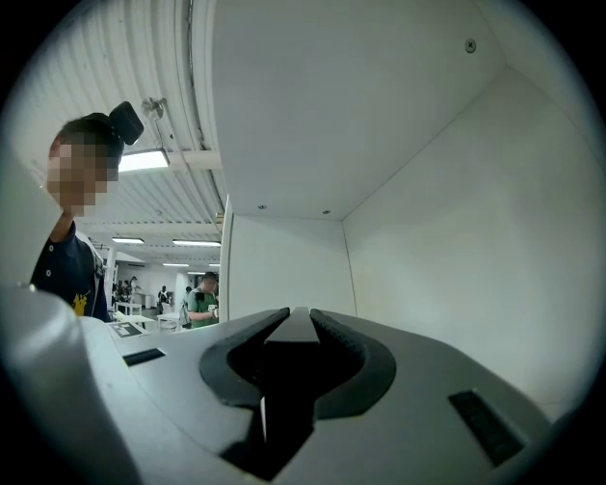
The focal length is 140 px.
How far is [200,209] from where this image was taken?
2.080m

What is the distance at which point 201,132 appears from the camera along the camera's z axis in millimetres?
1072

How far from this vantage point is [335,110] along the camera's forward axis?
10.5cm

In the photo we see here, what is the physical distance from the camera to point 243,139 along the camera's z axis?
129 millimetres

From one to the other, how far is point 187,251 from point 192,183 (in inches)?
80.47

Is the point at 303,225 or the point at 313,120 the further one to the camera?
the point at 303,225

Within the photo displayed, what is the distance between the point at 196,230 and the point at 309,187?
10.027 ft

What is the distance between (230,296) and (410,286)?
0.276 metres

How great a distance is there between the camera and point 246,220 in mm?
275

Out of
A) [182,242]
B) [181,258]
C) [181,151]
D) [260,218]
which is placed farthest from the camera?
[181,258]

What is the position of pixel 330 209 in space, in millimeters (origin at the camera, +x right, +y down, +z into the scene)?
(55, -65, 280)

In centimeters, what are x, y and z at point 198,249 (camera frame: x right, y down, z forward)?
(-236.1, 16.1, 288.9)

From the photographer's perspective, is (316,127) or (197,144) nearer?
(316,127)

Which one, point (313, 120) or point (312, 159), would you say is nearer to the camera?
point (313, 120)

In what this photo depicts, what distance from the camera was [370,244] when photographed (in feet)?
0.801

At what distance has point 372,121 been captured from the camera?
11.3 centimetres

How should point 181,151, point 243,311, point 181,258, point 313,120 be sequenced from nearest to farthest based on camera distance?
1. point 313,120
2. point 243,311
3. point 181,151
4. point 181,258

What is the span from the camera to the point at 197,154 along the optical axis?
118.1 centimetres

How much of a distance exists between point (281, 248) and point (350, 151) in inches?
7.79

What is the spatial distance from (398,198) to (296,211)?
180mm

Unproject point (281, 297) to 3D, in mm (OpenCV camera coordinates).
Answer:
(-37, 97, 247)

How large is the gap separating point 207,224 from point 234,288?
2.897m

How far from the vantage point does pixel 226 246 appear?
9.86 inches
